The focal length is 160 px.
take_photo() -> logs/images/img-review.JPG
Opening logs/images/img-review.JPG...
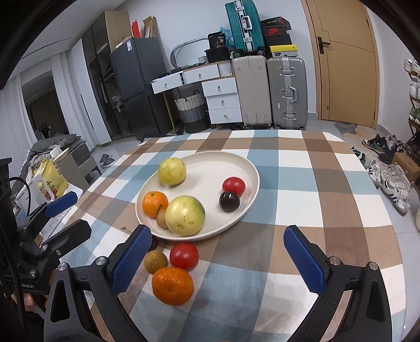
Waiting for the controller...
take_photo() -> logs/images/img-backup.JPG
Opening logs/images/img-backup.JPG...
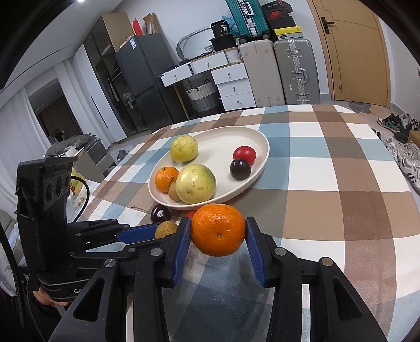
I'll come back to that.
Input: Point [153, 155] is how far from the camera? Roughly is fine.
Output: ~19 in
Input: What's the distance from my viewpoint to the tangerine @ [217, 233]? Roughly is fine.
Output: ~4 in
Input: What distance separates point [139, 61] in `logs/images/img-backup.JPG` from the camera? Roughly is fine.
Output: ~75 in
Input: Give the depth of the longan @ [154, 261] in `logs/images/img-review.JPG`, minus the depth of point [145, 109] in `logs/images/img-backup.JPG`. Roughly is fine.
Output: -96 in
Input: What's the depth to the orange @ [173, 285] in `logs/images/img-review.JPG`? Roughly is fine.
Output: ~6 in
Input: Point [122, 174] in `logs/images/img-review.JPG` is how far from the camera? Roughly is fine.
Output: ~19 in
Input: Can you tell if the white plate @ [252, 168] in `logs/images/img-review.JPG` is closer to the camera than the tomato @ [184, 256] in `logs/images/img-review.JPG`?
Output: No
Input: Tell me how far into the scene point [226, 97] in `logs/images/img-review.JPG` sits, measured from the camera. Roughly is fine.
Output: ~80 in
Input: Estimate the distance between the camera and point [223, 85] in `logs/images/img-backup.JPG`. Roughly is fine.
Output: ~79 in
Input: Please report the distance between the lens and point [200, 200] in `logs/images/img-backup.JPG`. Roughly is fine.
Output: ~9 in
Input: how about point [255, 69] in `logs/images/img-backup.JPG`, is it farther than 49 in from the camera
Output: Yes
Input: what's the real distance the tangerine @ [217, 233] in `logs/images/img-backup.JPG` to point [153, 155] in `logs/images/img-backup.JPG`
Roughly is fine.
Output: ~18 in
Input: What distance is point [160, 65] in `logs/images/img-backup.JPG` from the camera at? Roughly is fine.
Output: ~84 in
